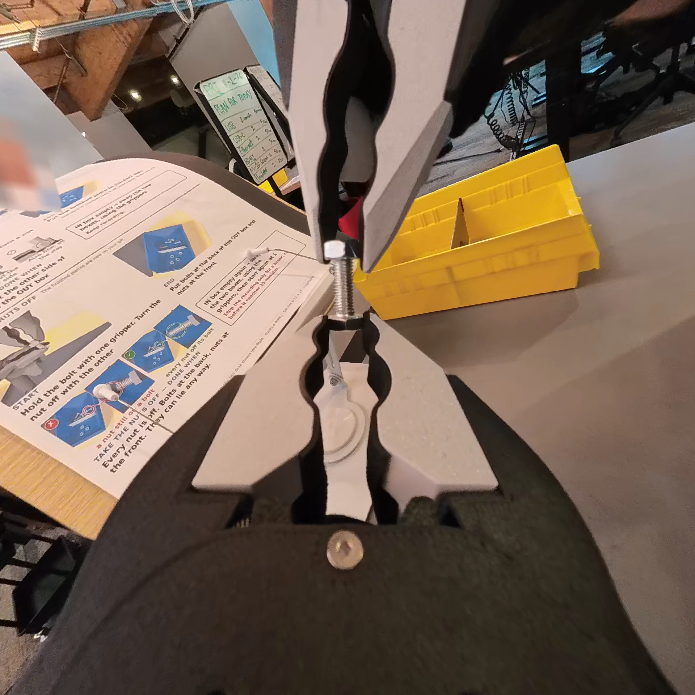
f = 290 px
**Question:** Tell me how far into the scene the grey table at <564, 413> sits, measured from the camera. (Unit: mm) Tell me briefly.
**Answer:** That's 269 mm.

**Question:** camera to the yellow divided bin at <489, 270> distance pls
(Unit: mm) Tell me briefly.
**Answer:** Maybe 365 mm.

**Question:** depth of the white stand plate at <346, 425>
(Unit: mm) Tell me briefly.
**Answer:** 372 mm or so.

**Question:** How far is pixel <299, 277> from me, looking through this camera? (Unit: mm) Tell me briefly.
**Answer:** It's 297 mm away.

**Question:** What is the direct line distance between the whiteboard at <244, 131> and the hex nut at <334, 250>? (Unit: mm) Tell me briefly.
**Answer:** Approximately 1259 mm.

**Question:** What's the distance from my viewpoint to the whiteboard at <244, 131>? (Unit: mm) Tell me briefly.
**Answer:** Roughly 1069 mm.

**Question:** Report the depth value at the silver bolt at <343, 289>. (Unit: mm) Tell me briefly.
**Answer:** About 133 mm from the camera.

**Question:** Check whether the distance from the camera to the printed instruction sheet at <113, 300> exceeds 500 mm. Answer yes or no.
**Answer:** no

